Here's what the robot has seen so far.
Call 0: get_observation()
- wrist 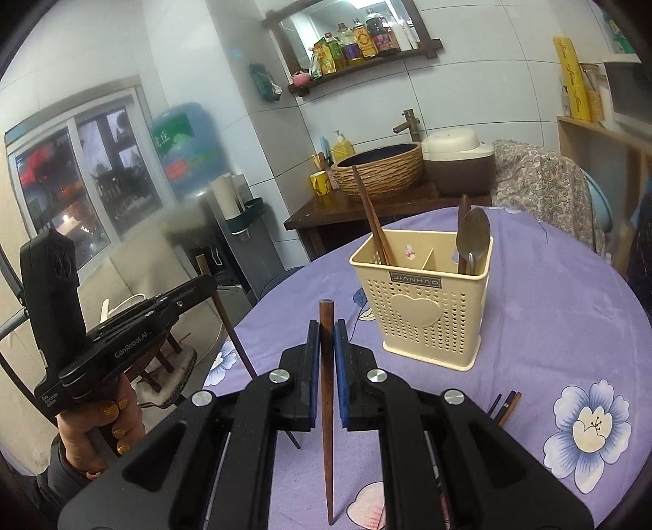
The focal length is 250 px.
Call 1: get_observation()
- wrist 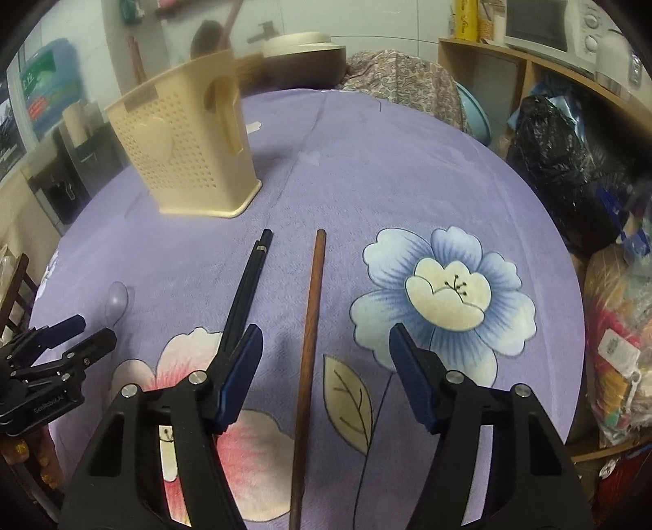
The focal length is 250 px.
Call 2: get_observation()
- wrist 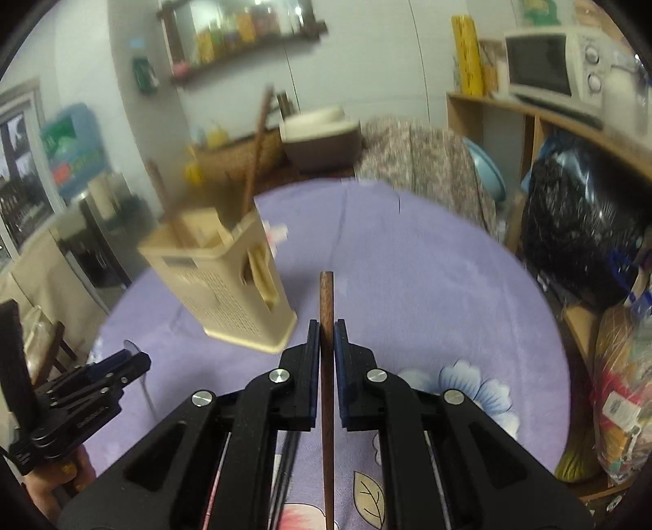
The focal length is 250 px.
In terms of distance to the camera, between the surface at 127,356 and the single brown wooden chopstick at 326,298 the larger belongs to the surface at 127,356.
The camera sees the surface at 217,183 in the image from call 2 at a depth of 0.821 metres.
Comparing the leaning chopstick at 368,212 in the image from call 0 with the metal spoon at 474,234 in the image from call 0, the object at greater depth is the leaning chopstick.
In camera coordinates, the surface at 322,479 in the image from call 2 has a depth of 0.159 metres.
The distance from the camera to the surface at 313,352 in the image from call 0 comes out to 0.098 metres.
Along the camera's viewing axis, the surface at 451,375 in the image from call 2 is 0.209 metres out.
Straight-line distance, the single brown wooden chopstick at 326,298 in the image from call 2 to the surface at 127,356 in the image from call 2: 0.221 metres.
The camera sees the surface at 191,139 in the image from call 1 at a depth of 0.164 metres.
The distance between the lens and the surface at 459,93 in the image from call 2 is 0.764 metres.
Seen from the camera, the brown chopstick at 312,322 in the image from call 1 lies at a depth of 0.156 metres.
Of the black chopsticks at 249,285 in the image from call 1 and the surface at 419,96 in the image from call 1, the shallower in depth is the black chopsticks at 249,285 in the image from call 1.
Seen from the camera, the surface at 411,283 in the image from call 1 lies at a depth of 0.167 metres.
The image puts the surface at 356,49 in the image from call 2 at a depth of 0.780 metres.
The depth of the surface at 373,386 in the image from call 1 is 0.128 metres.
